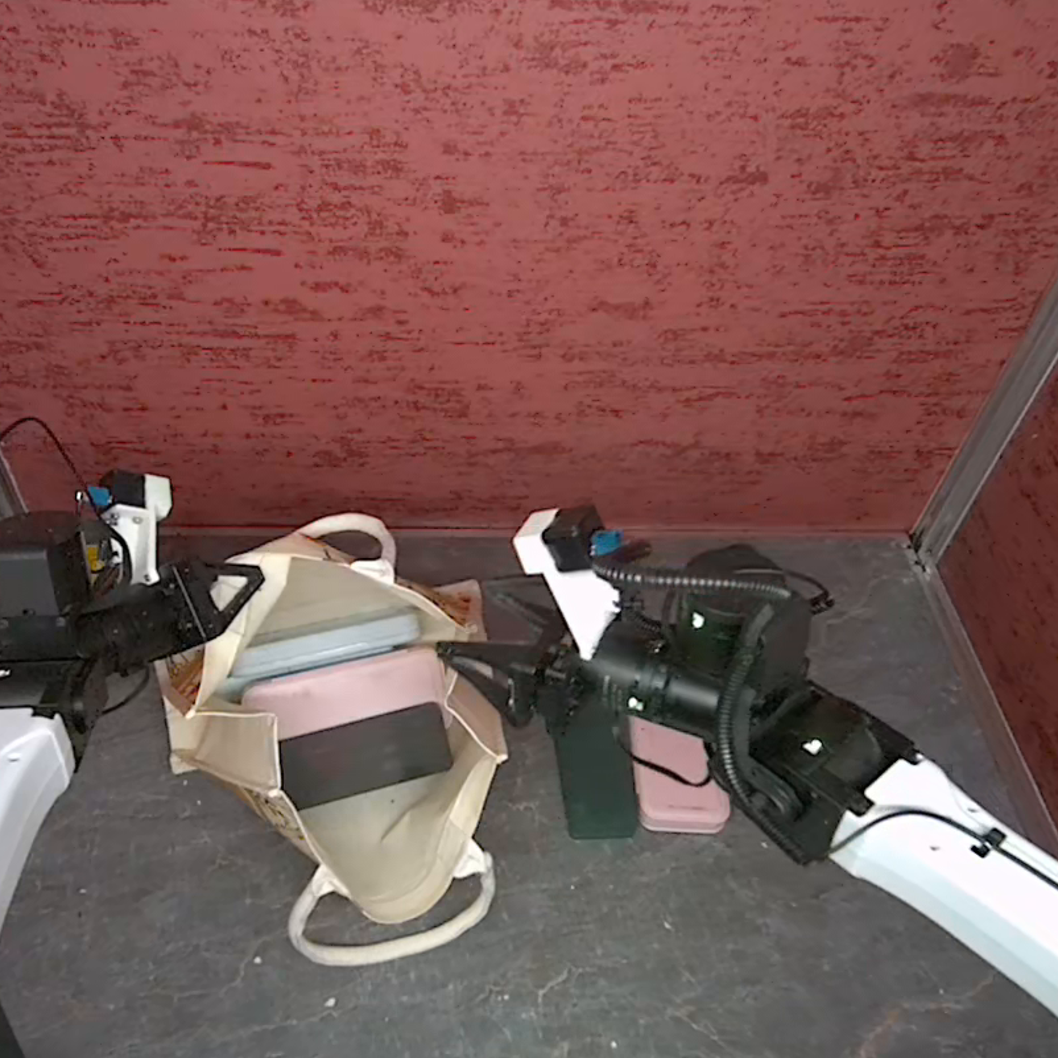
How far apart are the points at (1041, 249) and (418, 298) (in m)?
0.63
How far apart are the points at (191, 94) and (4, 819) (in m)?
0.66
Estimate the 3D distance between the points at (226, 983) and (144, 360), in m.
0.66
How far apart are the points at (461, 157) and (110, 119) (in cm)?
31.9
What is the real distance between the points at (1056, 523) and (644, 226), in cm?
55.2
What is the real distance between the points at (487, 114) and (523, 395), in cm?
31.4
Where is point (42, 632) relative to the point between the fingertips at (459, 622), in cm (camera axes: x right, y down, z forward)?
-27.7, 0.7, -4.6
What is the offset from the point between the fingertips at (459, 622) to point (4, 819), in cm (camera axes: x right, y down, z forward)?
-25.0, 10.7, -16.2
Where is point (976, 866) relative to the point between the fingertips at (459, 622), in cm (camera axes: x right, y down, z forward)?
25.3, 12.3, -20.0
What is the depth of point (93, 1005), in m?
0.86
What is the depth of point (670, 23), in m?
0.80
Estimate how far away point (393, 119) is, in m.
0.85
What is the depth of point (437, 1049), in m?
0.84
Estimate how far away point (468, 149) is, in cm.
87.9
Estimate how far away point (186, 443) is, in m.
1.15
